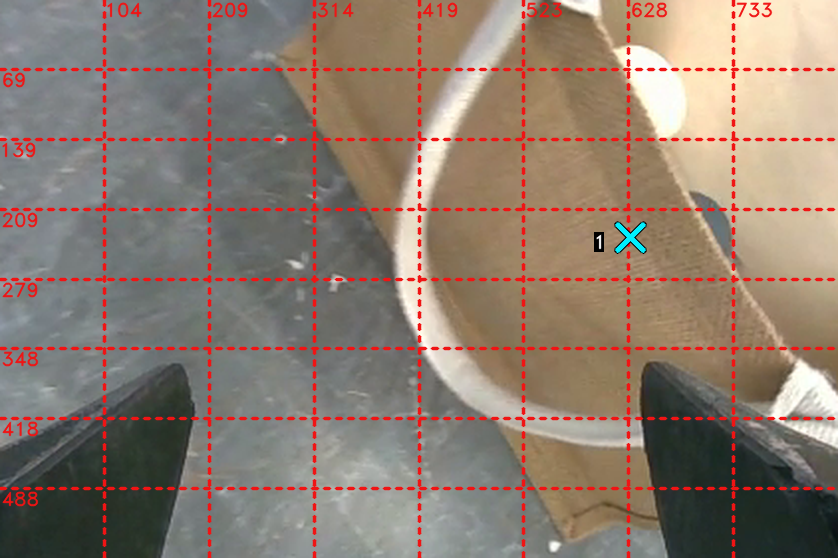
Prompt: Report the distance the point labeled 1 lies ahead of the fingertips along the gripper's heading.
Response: 3.7 inches.

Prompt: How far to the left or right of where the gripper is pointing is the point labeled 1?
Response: Right 2.9 inches.

